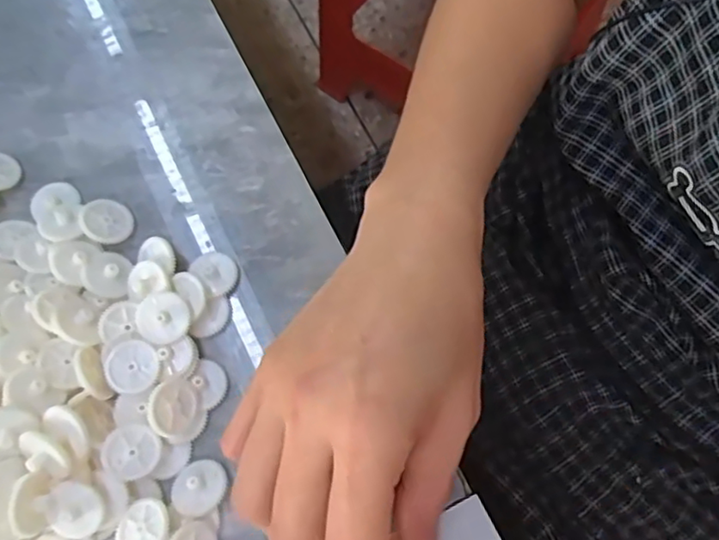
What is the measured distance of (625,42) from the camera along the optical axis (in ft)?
0.820

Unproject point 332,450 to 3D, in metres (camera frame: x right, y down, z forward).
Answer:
(-0.008, 0.055, 0.184)

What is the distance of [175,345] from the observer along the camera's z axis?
0.247 metres

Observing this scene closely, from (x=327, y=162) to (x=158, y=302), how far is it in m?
0.886

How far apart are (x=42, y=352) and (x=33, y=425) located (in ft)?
0.095

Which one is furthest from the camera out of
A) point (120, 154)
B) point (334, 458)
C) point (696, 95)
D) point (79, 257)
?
point (120, 154)

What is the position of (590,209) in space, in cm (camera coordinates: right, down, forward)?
(13.1, -3.5, 33.9)

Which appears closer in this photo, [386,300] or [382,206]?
[386,300]

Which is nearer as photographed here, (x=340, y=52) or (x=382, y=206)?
(x=382, y=206)

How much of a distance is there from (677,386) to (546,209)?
4.99 inches

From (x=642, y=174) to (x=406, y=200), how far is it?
14.4 centimetres

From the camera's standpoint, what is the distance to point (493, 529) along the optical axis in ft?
0.765

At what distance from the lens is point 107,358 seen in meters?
0.242

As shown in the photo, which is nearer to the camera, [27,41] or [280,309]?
[280,309]

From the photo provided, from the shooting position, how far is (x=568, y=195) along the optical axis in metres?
0.359

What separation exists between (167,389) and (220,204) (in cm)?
8.8

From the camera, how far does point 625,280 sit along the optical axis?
12.70 inches

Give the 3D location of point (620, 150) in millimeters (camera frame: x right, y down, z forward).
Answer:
(131, -60, 299)

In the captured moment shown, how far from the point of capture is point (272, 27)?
1.195 meters

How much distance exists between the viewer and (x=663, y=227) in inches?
11.42

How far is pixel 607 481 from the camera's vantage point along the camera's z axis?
327 millimetres

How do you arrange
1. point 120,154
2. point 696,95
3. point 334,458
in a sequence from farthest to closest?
point 120,154 → point 696,95 → point 334,458

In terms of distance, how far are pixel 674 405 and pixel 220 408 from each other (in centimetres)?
24.6
